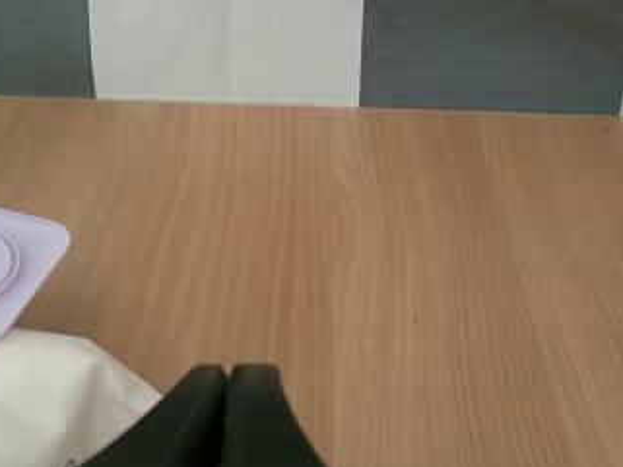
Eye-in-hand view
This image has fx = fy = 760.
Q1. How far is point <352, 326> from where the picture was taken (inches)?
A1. approximately 12.1 inches

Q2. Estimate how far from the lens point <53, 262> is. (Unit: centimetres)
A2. approximately 24.4 centimetres

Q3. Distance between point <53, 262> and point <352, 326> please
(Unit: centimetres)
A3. approximately 12.1 centimetres

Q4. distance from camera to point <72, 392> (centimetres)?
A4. approximately 20.7 centimetres

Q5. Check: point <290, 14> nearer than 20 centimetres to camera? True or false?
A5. false

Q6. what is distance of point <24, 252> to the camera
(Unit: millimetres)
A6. approximately 247 millimetres

